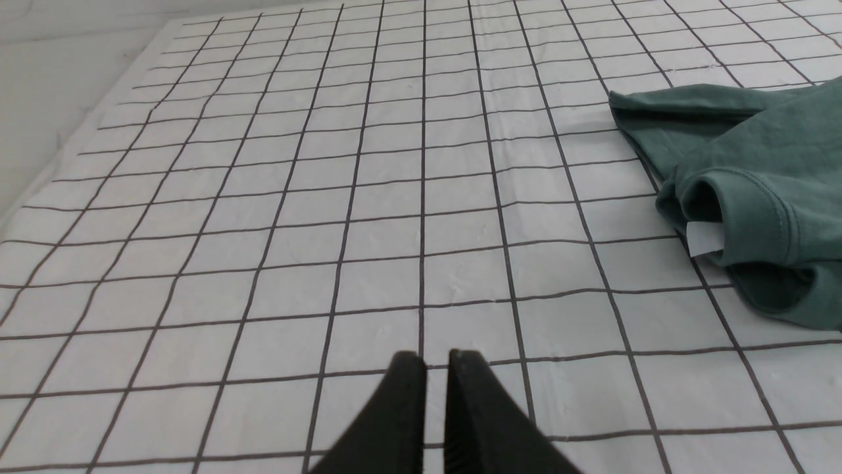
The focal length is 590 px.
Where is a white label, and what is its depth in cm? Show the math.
Location: (706, 232)
Endpoints: (687, 239), (723, 239)
Size in the image = 723 - 687 = 36 px
Actual size ~ 1.6 cm
Depth = focal length * actual size / size in the image = 590 * 1.6 / 36 = 26.2 cm
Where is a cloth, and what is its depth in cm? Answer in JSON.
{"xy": [738, 145], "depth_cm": 32.4}
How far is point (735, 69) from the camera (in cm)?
45.4
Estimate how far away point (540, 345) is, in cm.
27.9
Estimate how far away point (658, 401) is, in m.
0.250
